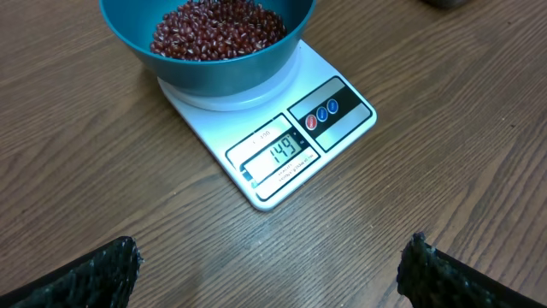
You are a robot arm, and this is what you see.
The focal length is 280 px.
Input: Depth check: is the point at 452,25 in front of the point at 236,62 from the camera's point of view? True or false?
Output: false
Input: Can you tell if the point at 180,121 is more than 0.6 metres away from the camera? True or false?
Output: false
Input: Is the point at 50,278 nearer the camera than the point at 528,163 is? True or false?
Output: true
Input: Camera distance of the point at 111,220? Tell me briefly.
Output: About 0.236 metres.
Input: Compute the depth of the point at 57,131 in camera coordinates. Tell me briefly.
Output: Approximately 0.270 metres.
